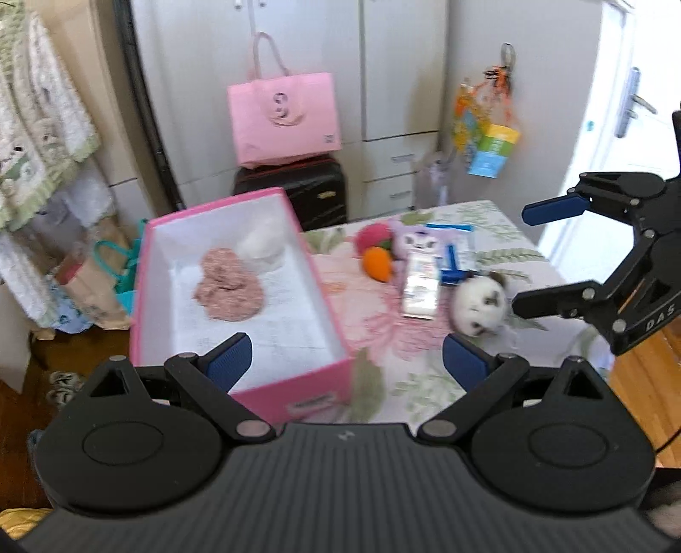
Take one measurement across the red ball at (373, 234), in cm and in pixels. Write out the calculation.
True span ≈ 6.0 cm
Edges: (354, 245), (390, 226)
Span in the image = √((390 - 354)² + (245 - 226)²) = 41 px
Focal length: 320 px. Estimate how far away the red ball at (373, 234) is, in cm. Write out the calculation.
Depth = focal length · true span / span in the image = 320 · 6.0 / 41 = 46.8 cm
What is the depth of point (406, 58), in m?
0.94
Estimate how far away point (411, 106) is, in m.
1.08
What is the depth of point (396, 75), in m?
0.97
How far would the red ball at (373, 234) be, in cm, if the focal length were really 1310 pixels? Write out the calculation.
Depth = focal length · true span / span in the image = 1310 · 6.0 / 41 = 191.7 cm
